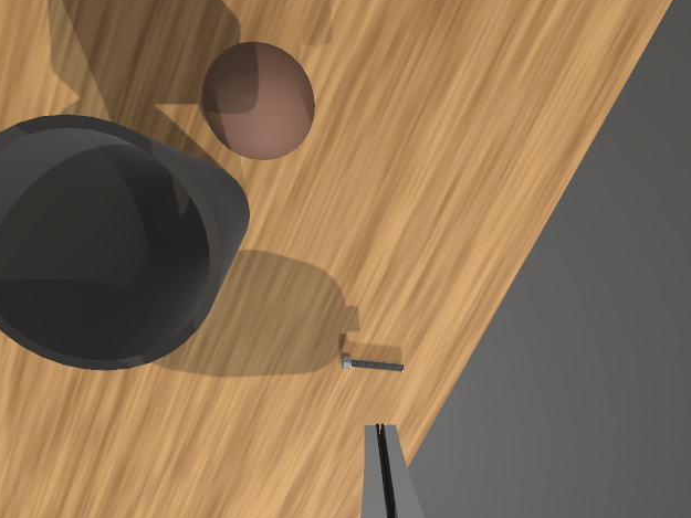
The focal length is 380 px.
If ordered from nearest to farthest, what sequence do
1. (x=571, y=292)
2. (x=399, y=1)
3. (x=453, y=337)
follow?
(x=399, y=1)
(x=453, y=337)
(x=571, y=292)

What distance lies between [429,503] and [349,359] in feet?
3.673

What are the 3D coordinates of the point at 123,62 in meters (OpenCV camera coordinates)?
(-0.095, -0.084, 0.163)

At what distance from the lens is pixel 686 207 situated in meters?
0.907

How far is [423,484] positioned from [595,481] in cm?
49.6

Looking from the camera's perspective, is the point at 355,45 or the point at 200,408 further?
the point at 200,408

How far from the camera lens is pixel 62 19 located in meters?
0.158

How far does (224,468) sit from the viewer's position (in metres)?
0.214

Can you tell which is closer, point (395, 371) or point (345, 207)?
point (345, 207)

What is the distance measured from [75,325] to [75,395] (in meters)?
0.118

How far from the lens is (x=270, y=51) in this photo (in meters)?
0.133

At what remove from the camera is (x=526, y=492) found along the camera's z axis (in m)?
1.089

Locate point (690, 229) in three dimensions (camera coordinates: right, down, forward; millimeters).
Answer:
(838, -73, 921)

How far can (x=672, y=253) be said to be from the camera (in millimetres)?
934

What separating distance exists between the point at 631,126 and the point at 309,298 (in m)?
0.994

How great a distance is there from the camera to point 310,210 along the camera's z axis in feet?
0.596

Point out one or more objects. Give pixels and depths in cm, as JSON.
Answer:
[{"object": "ball", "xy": [258, 101], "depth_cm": 13.0}, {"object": "bolt", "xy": [370, 365], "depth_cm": 19.8}, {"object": "cup", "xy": [106, 241], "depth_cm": 14.4}]

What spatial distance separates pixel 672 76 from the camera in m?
0.835
